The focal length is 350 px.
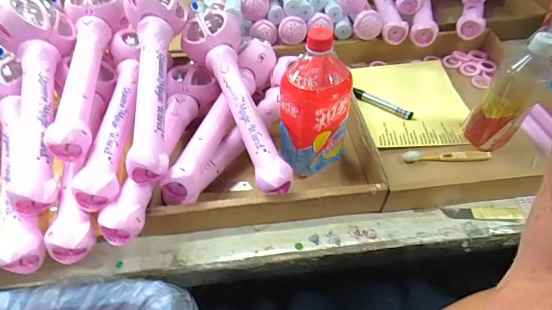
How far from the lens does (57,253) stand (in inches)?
15.68

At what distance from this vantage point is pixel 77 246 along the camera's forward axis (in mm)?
389

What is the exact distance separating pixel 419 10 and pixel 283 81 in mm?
443

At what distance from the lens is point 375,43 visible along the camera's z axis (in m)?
0.73

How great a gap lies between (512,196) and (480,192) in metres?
0.06

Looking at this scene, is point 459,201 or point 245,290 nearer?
point 459,201

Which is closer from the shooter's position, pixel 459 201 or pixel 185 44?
pixel 459 201

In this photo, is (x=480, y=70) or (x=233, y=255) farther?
(x=480, y=70)

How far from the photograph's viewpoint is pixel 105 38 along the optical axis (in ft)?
1.83

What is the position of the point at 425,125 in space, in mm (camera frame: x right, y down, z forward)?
(259, -51, 602)

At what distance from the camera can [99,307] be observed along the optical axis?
15.99 inches

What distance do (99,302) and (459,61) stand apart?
2.548ft

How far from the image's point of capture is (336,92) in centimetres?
44.2

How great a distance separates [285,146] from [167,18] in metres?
0.27

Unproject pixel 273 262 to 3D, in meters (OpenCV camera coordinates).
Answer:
(-0.003, 0.144, 0.466)

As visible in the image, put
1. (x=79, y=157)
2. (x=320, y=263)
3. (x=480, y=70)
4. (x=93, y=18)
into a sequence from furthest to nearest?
(x=480, y=70)
(x=93, y=18)
(x=320, y=263)
(x=79, y=157)

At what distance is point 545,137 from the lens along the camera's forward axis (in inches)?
25.77

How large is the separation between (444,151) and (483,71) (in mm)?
266

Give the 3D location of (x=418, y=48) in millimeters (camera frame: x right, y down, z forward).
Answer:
(297, -222, 727)

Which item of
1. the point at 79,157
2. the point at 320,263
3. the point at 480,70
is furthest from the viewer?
the point at 480,70

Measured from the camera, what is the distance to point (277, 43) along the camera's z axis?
715 millimetres

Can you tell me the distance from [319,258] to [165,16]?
16.70 inches

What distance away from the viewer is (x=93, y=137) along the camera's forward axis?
44.6 centimetres
